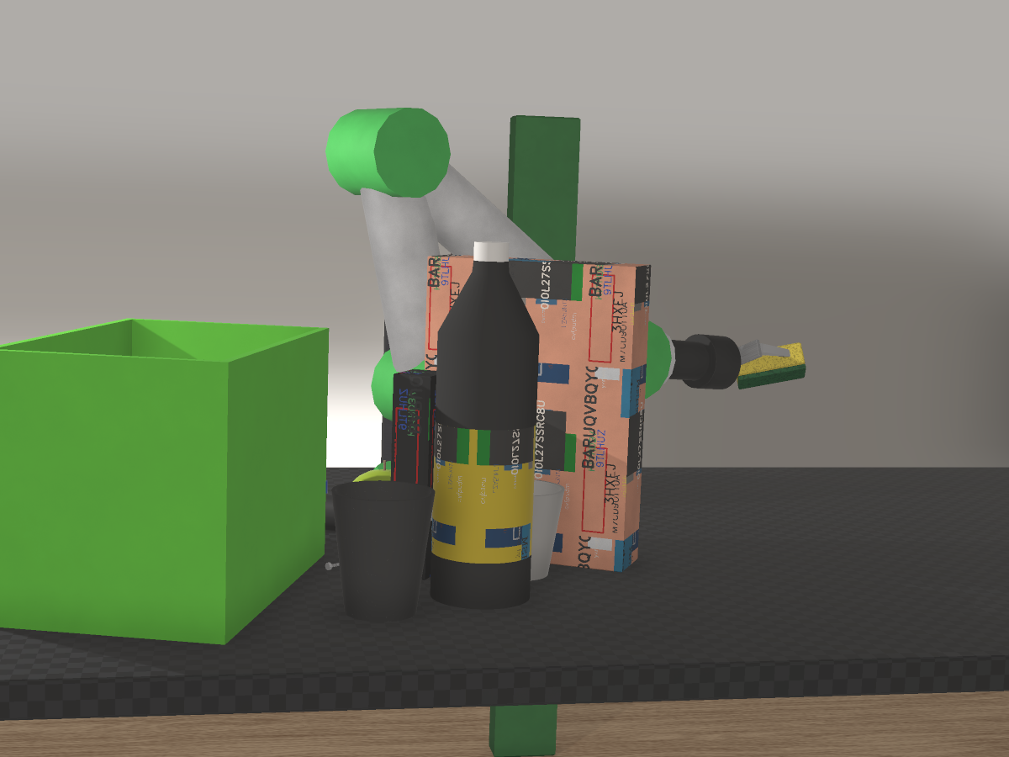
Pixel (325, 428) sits 1.45 m from the camera.
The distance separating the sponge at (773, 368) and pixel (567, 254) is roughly 1.29 m.
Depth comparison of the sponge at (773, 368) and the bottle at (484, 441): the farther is the sponge.
